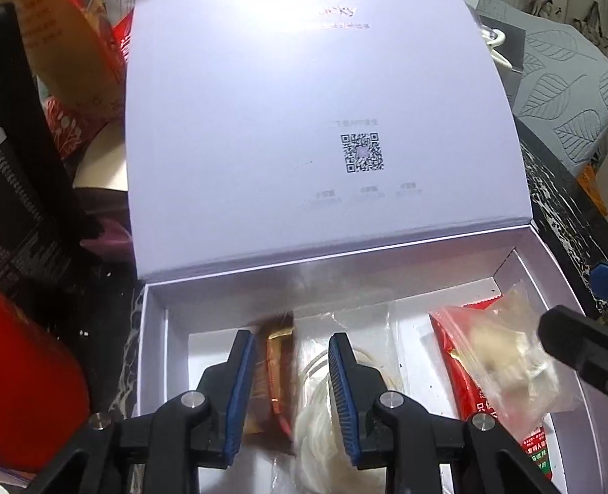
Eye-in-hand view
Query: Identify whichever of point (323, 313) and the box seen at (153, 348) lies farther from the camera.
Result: Point (323, 313).
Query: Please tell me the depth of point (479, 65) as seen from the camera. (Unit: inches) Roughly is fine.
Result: 6 inches.
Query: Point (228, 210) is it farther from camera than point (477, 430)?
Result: Yep.
